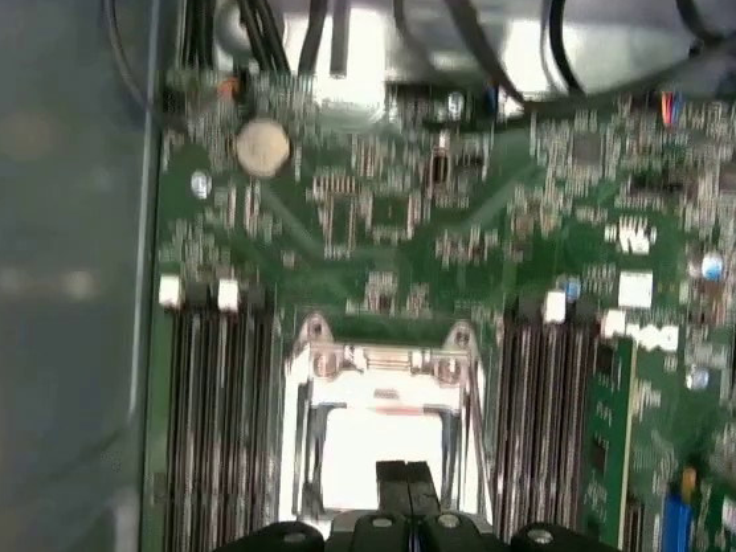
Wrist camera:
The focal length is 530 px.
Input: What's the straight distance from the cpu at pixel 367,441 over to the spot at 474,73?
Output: Just about 0.15 m.
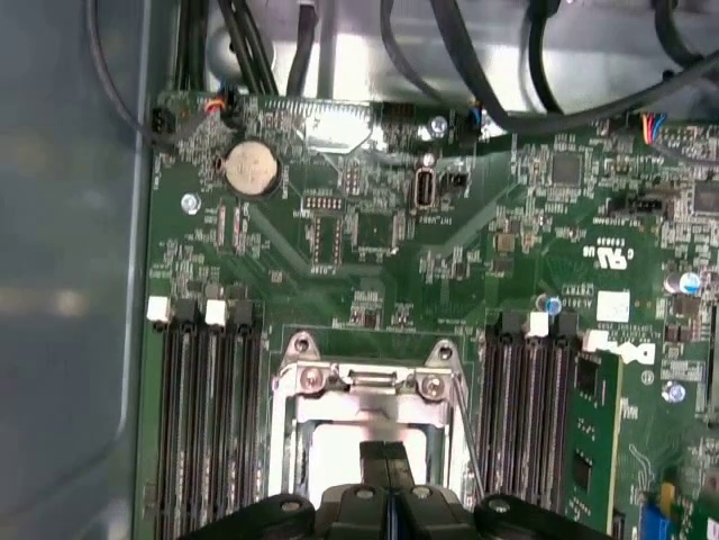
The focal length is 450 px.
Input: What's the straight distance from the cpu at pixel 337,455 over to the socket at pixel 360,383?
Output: Just about 0.03 m.
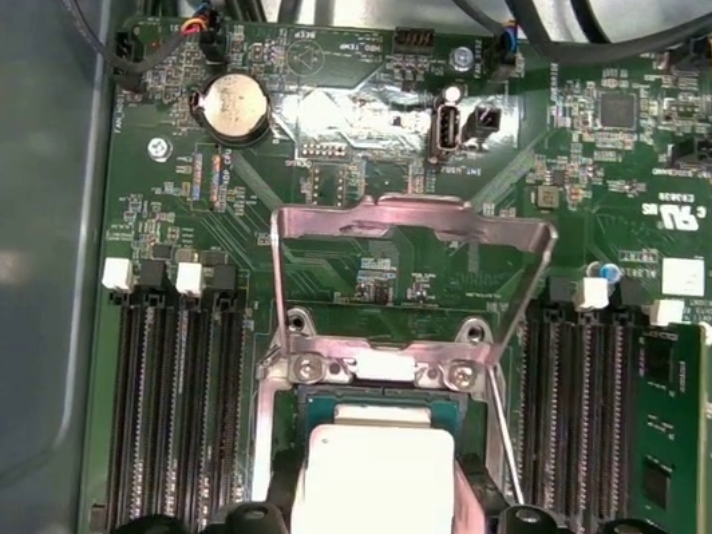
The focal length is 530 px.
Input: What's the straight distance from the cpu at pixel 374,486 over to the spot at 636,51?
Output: Just about 0.15 m.
